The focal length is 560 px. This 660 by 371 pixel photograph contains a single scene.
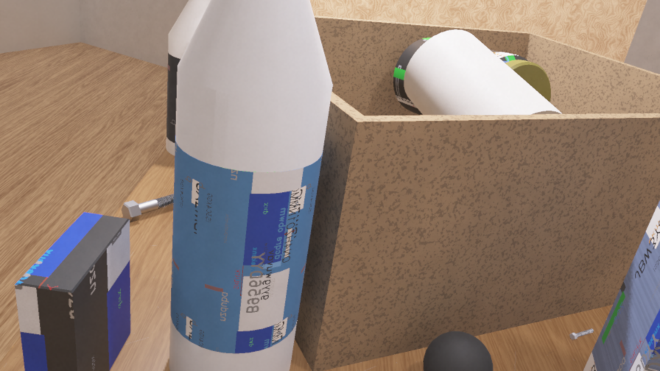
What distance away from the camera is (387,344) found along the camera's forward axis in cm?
37.4

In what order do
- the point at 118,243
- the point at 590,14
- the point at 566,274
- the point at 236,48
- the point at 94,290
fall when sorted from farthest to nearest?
the point at 590,14
the point at 566,274
the point at 118,243
the point at 94,290
the point at 236,48

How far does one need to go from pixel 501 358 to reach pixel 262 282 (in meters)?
0.201

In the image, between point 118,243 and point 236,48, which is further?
point 118,243

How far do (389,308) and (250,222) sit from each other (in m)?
0.132

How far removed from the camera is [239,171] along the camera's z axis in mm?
258

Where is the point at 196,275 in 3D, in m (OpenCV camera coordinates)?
(-0.069, 0.047, 0.288)

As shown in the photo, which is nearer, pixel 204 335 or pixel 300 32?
pixel 300 32

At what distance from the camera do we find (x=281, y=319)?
310 mm

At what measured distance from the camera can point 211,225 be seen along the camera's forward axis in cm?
27.2

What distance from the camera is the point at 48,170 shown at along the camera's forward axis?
2454 mm

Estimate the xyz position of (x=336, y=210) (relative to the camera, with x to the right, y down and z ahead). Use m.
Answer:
(0.004, 0.014, 0.310)

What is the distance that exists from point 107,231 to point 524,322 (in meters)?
0.310

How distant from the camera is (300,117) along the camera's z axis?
0.256 metres

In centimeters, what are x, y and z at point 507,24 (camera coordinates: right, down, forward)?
(28.7, -25.9, 89.9)

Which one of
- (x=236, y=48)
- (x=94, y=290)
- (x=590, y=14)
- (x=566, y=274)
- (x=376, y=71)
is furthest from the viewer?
(x=590, y=14)

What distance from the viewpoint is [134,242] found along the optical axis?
45.7 centimetres

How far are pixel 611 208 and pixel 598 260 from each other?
48mm

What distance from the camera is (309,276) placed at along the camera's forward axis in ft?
1.150

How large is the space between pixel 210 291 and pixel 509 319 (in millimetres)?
242

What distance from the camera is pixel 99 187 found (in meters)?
2.382

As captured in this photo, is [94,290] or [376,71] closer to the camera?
[94,290]

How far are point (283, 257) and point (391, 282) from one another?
8.9 centimetres
